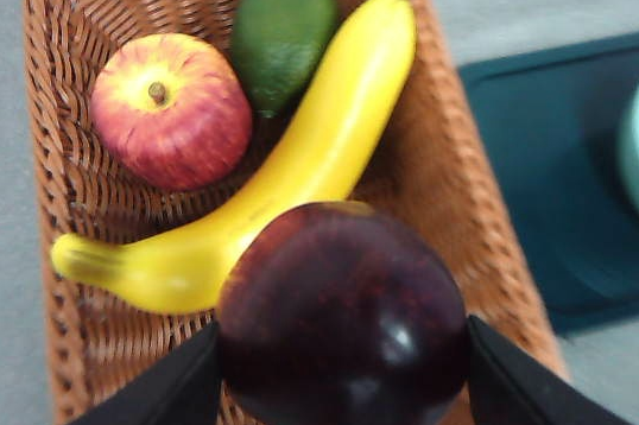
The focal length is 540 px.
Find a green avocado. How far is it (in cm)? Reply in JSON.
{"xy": [282, 32], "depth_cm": 25.9}
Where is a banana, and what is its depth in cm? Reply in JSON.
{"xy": [272, 181], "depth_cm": 25.3}
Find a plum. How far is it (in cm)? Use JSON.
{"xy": [343, 329], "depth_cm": 9.9}
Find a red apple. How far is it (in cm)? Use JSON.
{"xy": [171, 109], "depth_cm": 23.5}
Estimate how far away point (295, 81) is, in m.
0.266
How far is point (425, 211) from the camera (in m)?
0.273
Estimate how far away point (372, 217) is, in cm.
11.8
